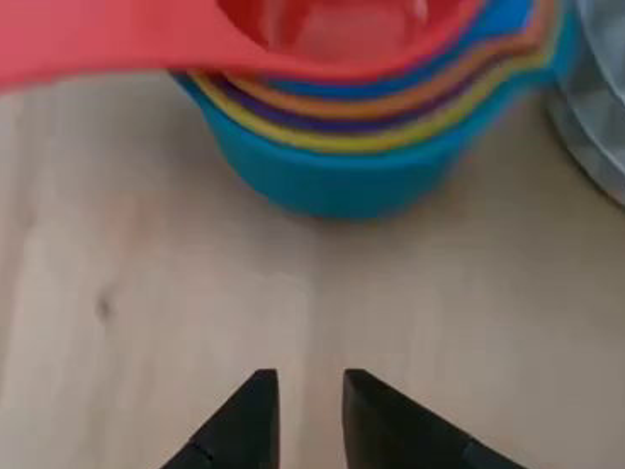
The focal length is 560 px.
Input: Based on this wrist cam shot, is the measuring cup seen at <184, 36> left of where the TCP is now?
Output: yes
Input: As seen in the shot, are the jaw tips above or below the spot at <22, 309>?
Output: The jaw tips appear below the spot at <22, 309> in the shot.
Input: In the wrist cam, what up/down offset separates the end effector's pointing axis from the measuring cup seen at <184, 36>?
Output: Just 67 mm up.
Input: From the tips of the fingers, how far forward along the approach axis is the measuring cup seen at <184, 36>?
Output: That'd be 20 mm.
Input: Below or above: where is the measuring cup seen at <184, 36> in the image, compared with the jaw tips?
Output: The measuring cup seen at <184, 36> appears above the jaw tips in the image.
